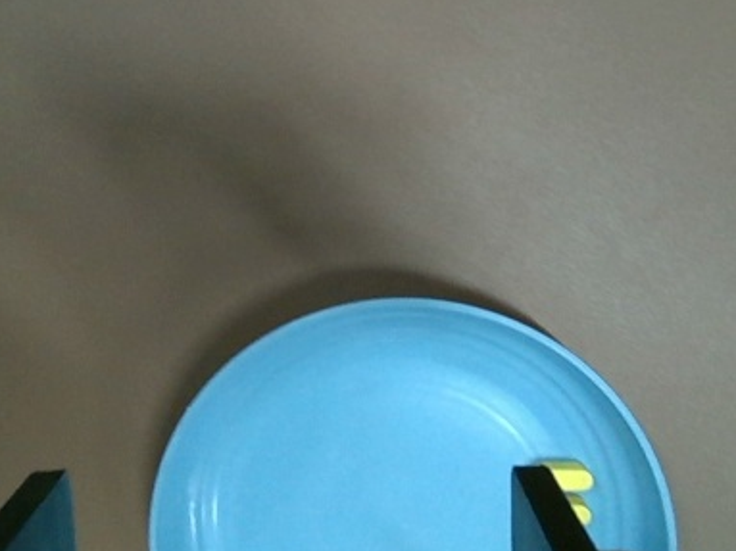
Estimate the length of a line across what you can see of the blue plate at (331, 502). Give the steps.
True size ≈ 18.6 cm
Opposite edges: (156, 481), (663, 481)
Size in the image = 663 − 156 = 507 px
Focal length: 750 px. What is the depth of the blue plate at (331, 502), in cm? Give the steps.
Distance = focal length × true size ÷ size in the image = 750 × 18.6 ÷ 507 = 27.5 cm
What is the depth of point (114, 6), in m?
0.292
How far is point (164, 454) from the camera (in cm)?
30.7
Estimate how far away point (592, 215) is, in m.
0.285
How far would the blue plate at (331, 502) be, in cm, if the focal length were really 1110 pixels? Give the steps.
Distance = focal length × true size ÷ size in the image = 1110 × 18.6 ÷ 507 = 40.7 cm
